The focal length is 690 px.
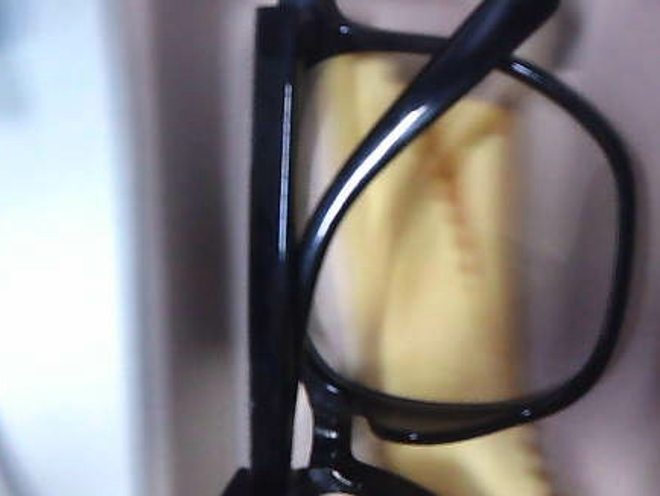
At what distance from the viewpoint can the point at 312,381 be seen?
0.376 ft

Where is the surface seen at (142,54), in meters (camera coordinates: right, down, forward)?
(-0.041, -0.042, 0.149)

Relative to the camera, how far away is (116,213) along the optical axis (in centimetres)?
16.5

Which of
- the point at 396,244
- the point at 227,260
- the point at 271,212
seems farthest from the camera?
the point at 227,260

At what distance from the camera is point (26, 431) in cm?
20.5

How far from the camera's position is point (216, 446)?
0.554ft

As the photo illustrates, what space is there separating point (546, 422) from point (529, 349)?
0.014 meters

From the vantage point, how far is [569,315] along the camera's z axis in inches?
4.21

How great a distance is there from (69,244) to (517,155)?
0.119 meters

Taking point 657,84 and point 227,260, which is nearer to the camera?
point 657,84

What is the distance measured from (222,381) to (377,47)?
0.290 feet

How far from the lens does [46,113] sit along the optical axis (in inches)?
6.58

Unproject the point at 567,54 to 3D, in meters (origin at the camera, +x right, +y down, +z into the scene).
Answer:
(0.037, -0.030, 0.105)

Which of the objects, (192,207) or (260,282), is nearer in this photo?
(260,282)

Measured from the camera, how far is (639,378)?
0.106 meters

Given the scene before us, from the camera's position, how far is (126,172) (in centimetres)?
16.0

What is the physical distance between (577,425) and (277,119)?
71 mm
